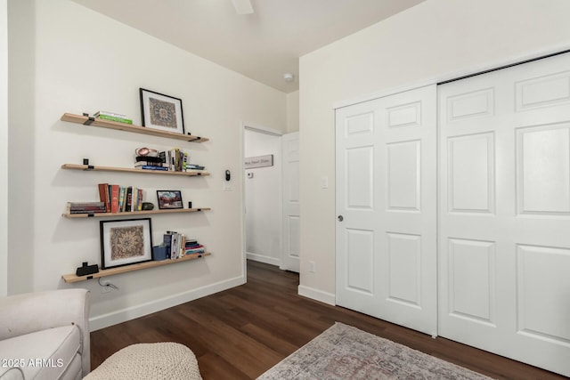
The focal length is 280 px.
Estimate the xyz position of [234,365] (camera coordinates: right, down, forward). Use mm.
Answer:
(-340, 1185, 1861)

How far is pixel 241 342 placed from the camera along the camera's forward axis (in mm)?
2146

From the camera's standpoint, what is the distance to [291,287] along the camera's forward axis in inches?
136

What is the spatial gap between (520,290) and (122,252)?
3.16 m

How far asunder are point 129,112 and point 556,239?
138 inches

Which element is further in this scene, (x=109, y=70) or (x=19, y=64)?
(x=109, y=70)

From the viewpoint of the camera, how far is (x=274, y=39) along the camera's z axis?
2.84m

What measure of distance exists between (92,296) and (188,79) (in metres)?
2.34

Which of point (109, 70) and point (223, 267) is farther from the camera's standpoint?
point (223, 267)

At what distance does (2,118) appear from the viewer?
1730 millimetres

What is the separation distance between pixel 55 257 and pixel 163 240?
0.84 m

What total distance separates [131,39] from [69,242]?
6.36 feet

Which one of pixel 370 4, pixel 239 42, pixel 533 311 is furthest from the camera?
pixel 239 42

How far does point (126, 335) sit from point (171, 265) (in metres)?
0.77

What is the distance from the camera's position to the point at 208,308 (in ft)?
9.21

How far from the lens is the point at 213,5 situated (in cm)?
232

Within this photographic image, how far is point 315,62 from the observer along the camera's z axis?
310 cm

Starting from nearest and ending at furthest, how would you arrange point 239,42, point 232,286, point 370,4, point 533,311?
point 533,311, point 370,4, point 239,42, point 232,286

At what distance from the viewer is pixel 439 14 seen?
87.6 inches

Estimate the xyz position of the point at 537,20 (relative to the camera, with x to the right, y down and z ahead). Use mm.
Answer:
(1683, -1134, 1837)

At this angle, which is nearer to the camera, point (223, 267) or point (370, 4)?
point (370, 4)

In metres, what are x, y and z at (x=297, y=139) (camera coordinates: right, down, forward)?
(0.19, -0.74, 4.02)

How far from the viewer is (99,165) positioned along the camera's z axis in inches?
95.8
